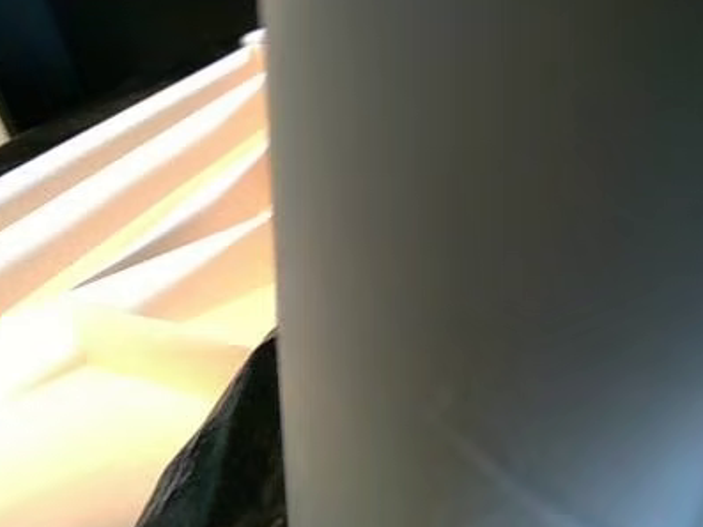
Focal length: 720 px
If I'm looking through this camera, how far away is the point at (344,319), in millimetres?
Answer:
~63 millimetres.
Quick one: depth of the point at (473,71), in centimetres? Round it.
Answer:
~5 centimetres.
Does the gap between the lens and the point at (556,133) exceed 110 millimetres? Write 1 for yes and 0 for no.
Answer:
0
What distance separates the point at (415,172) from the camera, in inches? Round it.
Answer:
~2 inches.
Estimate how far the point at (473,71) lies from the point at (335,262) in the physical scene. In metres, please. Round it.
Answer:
~0.02 metres.
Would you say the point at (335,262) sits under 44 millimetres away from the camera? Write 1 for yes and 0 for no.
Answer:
0
